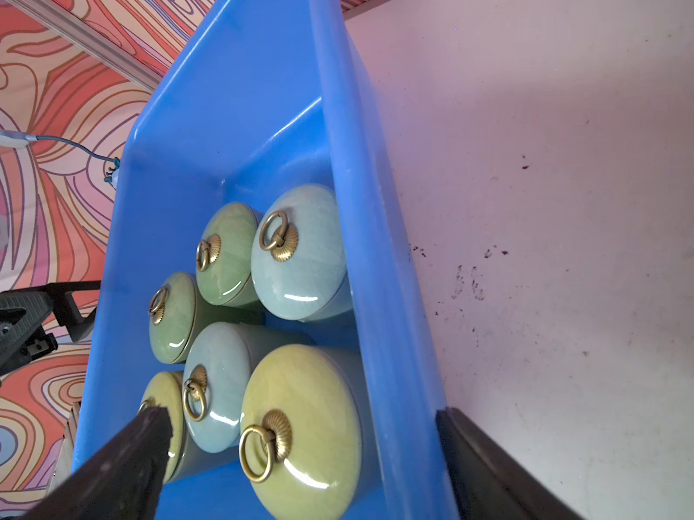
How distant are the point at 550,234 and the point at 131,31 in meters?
0.70

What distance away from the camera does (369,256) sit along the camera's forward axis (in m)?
0.11

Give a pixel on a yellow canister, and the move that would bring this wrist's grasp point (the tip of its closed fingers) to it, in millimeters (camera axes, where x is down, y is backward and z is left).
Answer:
(301, 433), offset (26, -41, 10)

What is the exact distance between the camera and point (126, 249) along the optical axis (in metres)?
0.28

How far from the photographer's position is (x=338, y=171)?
124 mm

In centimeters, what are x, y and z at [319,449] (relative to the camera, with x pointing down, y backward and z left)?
(8.0, -13.2, 1.4)

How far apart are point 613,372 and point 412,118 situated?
20.7 centimetres

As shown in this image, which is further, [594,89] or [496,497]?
[594,89]

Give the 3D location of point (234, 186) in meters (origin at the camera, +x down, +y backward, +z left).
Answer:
(-0.095, -0.388, 0.158)

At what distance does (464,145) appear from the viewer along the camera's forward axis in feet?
0.76

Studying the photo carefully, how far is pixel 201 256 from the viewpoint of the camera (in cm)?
22.0

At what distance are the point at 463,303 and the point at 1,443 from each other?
0.90m

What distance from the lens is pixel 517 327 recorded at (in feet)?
0.62

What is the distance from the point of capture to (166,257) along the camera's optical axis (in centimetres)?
31.0

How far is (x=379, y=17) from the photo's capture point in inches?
12.23

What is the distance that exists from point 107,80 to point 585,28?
2.628 ft

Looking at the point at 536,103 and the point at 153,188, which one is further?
the point at 153,188

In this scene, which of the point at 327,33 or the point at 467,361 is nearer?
the point at 327,33
